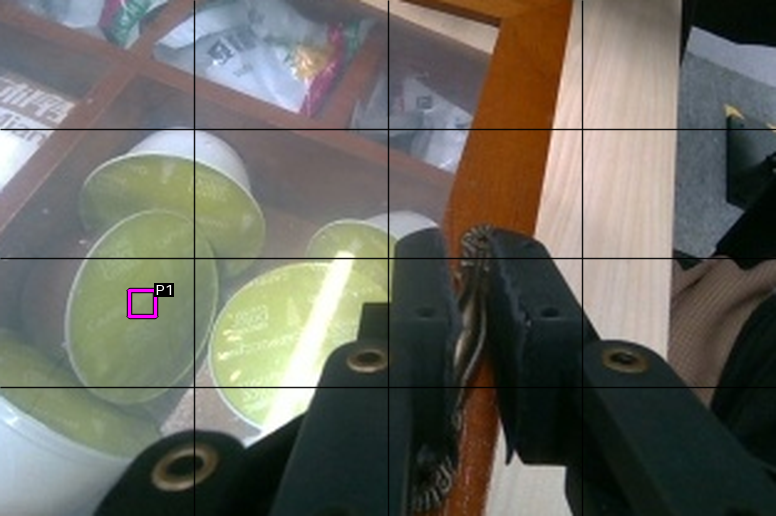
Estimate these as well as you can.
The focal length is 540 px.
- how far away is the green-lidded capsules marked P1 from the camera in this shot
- About 11.9 cm
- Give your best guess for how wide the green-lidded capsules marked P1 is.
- About 3.1 cm
